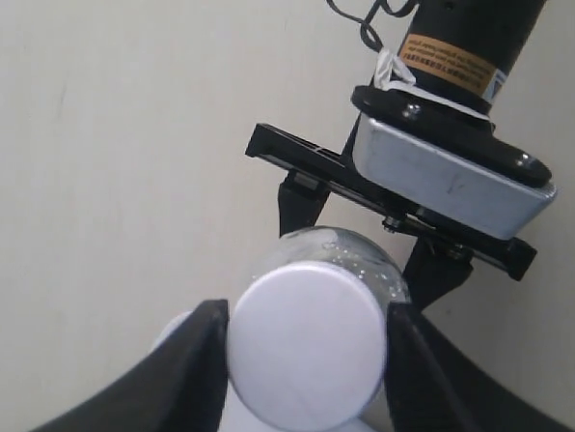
> How far are you from the bottle cap seen at (310,348)? Measure from the fingertips.
0.5 inches.
